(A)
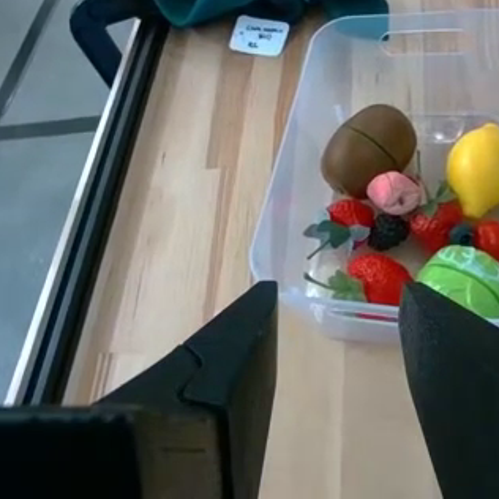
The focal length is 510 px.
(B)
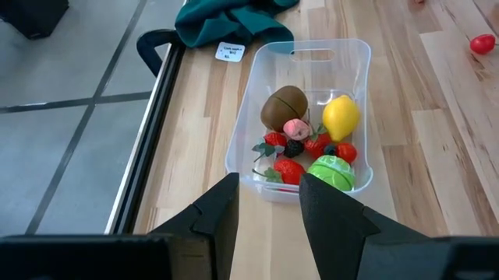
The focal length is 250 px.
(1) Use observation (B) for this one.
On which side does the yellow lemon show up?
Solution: right
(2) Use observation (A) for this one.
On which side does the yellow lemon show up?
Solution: right
